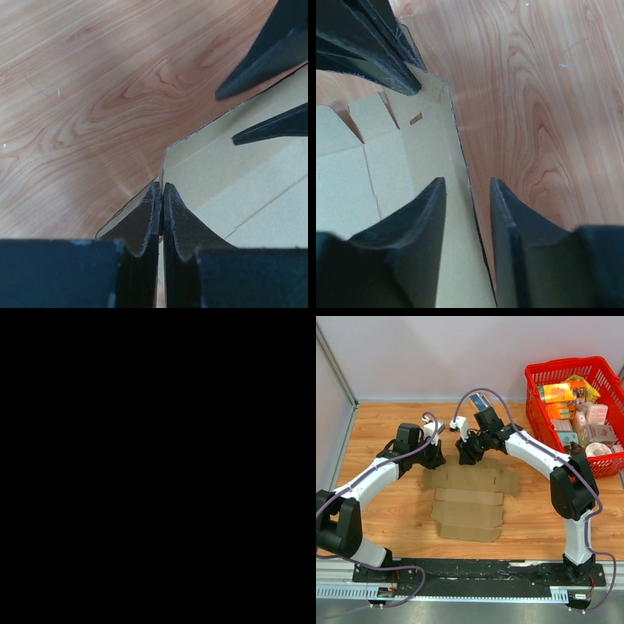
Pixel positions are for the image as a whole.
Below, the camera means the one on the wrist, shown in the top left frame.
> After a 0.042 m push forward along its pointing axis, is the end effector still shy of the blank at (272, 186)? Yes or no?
Yes
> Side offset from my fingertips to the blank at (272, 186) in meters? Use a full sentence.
The sideways correction needed to align the end effector with the blank at (272, 186) is 0.115 m right.
